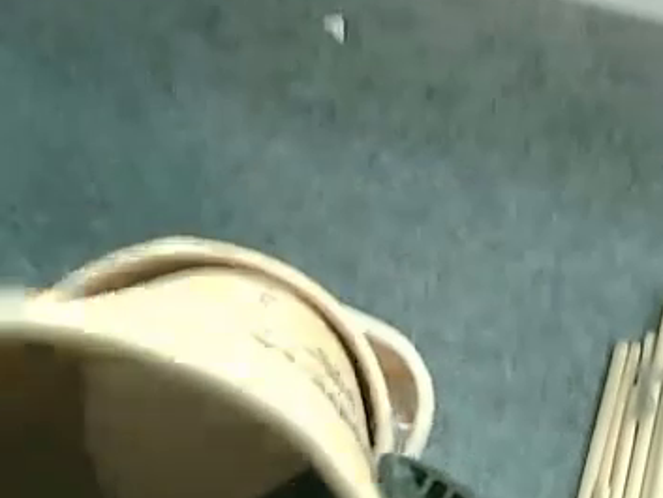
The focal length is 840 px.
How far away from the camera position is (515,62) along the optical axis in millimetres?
397

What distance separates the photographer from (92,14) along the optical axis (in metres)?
0.417

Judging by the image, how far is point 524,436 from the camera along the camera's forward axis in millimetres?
325

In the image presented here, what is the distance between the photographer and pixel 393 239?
1.192ft

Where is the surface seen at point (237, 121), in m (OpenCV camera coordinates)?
(-0.041, -0.057, 0.390)

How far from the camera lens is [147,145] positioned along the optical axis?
387mm

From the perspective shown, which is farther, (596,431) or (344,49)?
(344,49)

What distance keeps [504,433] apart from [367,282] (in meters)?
0.084

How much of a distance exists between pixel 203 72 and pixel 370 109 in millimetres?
78

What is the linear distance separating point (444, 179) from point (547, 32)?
9.5cm

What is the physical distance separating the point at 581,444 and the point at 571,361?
0.112ft

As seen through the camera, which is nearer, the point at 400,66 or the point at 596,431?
the point at 596,431

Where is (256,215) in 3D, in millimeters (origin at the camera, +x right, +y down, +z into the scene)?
(-32, -14, 371)

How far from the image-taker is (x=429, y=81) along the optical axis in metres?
0.395

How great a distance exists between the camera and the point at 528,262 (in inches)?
13.98

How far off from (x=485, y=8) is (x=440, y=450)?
0.704 feet

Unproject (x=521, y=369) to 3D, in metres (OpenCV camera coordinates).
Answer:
(0.077, 0.049, 0.336)

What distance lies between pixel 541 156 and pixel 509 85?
40 millimetres

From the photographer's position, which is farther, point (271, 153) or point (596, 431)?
point (271, 153)

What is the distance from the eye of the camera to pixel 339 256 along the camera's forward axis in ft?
1.185

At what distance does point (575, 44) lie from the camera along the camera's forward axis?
0.400 m
